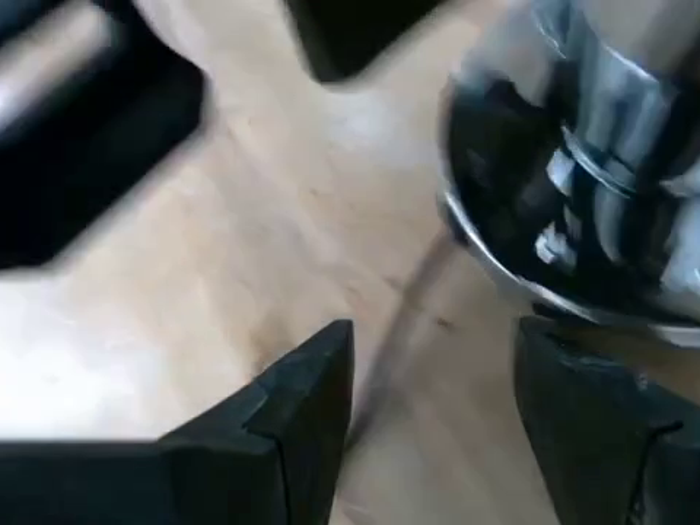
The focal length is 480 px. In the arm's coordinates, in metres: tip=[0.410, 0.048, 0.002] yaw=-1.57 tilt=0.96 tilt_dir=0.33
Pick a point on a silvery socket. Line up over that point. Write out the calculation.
Silvery socket: pixel (654, 190)
Going straight down, the gripper lands at: (451, 357)
Error right in the image ≈ 0.050 m
Error up in the image ≈ 0.020 m
Image right, in the arm's axes = (cos(yaw), sin(yaw)) = (cos(-1.57), sin(-1.57)) = (0.001, -1.000)
Image up, in the arm's axes = (-sin(yaw), cos(yaw)) = (1.000, 0.001)
Move = error right * image right + error up * image up = 0.050 * (0.001, -1.000) + 0.020 * (1.000, 0.001) = (0.020, -0.050) m
Goal = tip + move = (0.410, 0.048) + (0.020, -0.050) = (0.430, -0.002) m
Length of the move = sqrt(0.020^2 + (-0.050)^2) = 0.054 m
Lined up before moving (within 0.02 m)? 0.054 >= 0.02, so no
